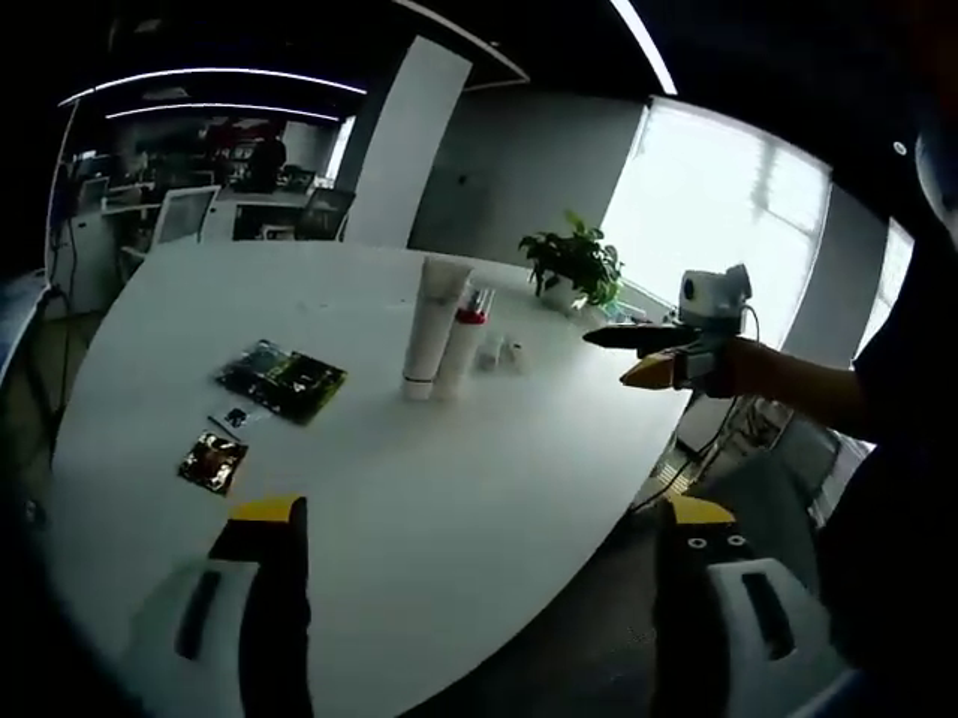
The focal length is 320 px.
the depth move for the small bottle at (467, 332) to reach the potted plant, relative to the camera, is farther
Pushing the potted plant to the tall white tube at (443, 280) moves it, in depth from the camera, closer
